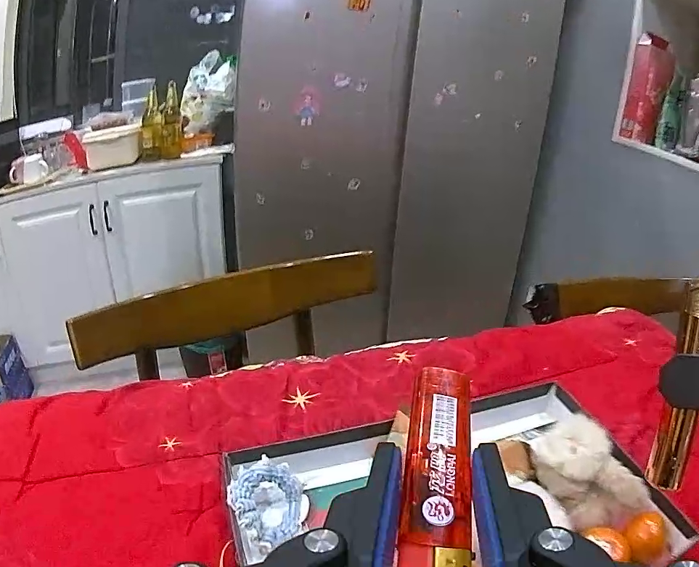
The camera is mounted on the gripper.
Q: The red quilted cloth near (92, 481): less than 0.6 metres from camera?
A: yes
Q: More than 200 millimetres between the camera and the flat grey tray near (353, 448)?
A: yes
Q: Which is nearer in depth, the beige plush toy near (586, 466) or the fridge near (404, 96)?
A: That's the beige plush toy.
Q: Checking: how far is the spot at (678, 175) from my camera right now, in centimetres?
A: Roughly 88.5 centimetres.
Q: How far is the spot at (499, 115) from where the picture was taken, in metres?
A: That's 1.225 metres.
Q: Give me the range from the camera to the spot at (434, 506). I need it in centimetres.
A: About 10.0 centimetres.
